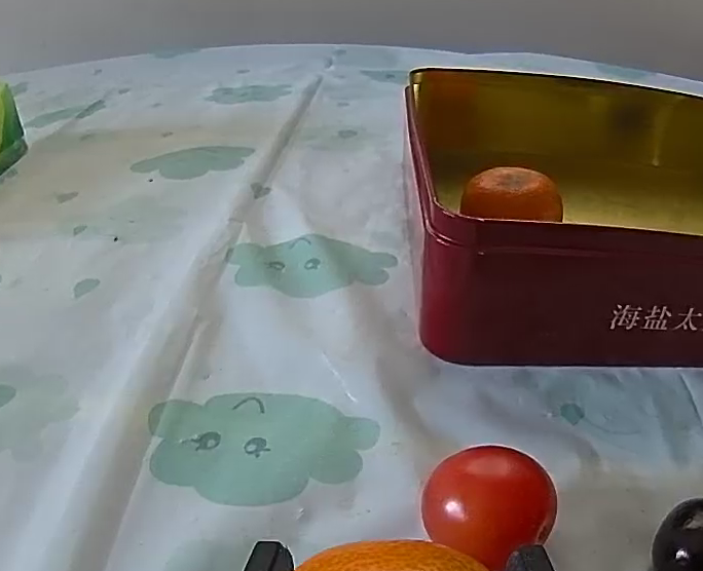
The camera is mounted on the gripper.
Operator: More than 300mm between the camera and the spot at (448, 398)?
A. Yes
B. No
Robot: B.
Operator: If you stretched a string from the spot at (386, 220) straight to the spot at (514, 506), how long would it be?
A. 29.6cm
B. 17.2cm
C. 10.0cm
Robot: B.
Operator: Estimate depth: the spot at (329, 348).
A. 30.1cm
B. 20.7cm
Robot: B.
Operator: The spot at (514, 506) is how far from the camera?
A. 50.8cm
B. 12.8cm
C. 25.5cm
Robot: B.
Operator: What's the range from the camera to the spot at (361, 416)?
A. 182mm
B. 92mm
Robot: A.
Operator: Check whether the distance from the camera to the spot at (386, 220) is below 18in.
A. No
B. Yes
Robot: B.
